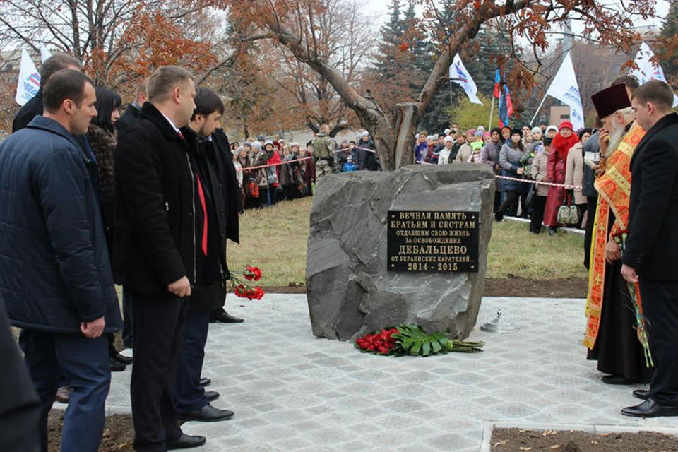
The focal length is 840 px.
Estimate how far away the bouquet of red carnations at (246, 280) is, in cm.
668.8
